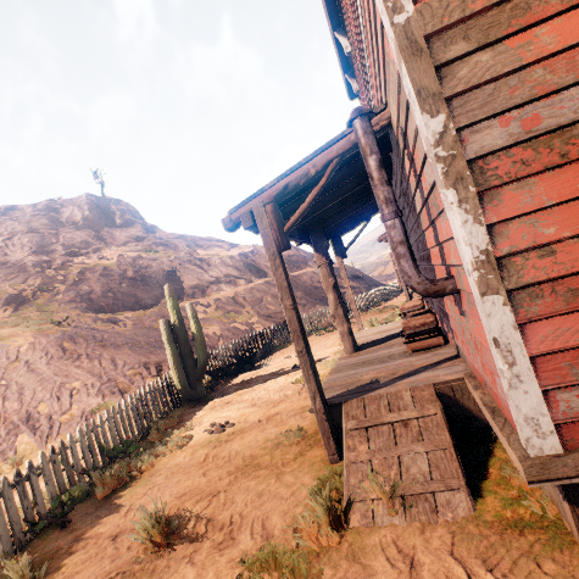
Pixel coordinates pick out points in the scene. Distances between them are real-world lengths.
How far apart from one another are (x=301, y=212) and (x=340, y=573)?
3516 millimetres

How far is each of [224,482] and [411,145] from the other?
179 inches

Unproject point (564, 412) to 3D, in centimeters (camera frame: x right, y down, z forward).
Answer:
(167, 75, 249)

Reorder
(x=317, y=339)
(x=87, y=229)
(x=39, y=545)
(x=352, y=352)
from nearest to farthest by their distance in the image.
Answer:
1. (x=39, y=545)
2. (x=352, y=352)
3. (x=317, y=339)
4. (x=87, y=229)

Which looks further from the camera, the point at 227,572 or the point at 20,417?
the point at 20,417

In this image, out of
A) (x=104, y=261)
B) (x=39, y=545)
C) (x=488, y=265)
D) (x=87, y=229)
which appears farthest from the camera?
(x=87, y=229)

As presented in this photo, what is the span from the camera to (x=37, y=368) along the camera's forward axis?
12233 mm

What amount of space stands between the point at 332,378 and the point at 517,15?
493cm

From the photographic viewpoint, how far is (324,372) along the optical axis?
391 inches

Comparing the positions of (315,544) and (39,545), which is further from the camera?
(39,545)

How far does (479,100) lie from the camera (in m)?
2.50

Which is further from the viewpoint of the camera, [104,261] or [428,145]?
[104,261]

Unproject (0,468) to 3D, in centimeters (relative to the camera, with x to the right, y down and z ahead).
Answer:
(-683, 422, 892)

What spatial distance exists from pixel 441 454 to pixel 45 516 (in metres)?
5.38

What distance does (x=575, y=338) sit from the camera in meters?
2.45

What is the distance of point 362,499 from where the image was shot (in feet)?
12.0

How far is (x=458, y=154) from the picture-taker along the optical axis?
252 cm

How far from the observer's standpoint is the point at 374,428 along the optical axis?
4.36 metres

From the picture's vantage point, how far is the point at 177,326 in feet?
35.3

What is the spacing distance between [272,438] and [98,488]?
2848mm

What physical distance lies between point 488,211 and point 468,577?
2355 mm

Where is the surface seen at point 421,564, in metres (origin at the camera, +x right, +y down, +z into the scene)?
(0.93, 1.96, 2.88)

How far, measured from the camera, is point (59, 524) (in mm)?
5106
